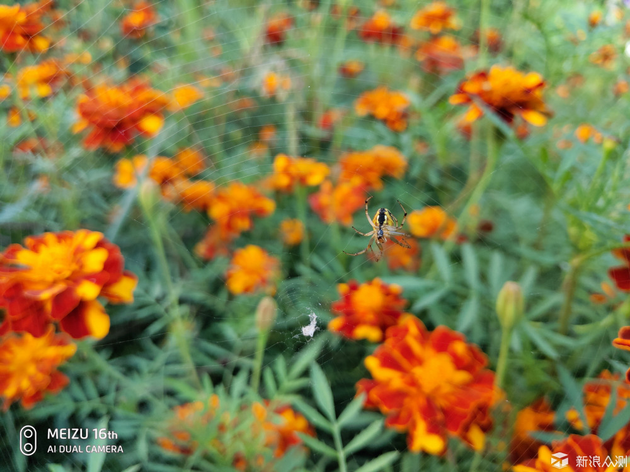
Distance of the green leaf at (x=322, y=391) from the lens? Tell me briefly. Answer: Approximately 182mm.
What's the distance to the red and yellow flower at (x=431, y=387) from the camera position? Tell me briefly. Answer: Approximately 185mm.
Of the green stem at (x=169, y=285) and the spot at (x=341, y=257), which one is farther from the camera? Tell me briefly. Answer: Farther: the spot at (x=341, y=257)
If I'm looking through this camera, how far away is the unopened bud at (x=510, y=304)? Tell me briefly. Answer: Somewhere near 183mm.
